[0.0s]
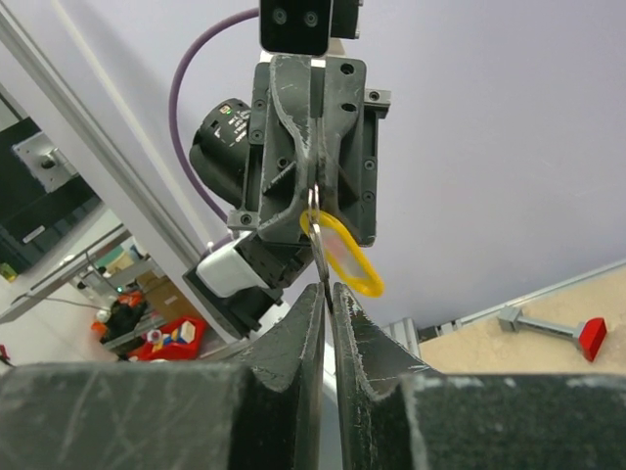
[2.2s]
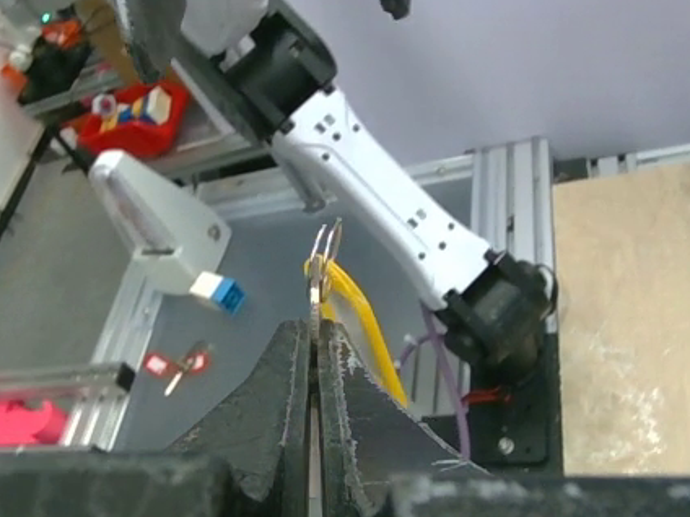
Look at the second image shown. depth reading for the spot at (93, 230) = 260.7 centimetres
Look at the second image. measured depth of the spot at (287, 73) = 54.5 centimetres
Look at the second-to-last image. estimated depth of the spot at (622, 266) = 72.1 centimetres
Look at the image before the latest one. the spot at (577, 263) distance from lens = 77.5 centimetres
